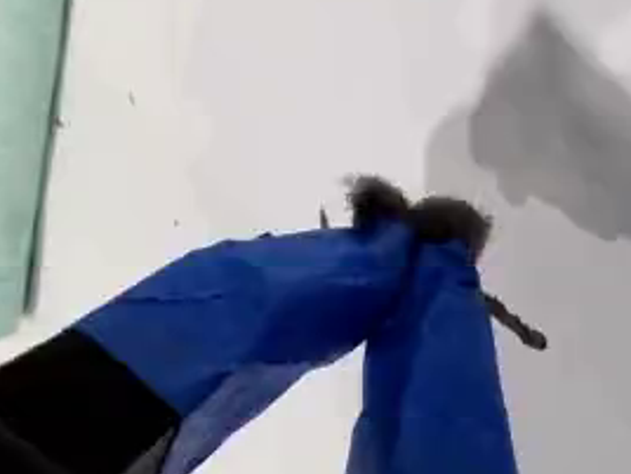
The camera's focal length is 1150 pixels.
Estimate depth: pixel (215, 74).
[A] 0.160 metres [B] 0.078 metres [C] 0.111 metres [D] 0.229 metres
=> D
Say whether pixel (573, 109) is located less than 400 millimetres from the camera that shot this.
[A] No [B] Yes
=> B
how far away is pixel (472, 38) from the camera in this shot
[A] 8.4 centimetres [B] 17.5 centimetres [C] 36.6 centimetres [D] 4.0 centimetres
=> B
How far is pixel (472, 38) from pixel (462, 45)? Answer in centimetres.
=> 0.2 centimetres
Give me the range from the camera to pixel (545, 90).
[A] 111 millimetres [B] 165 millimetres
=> B
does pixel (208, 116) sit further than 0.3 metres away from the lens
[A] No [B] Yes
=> A
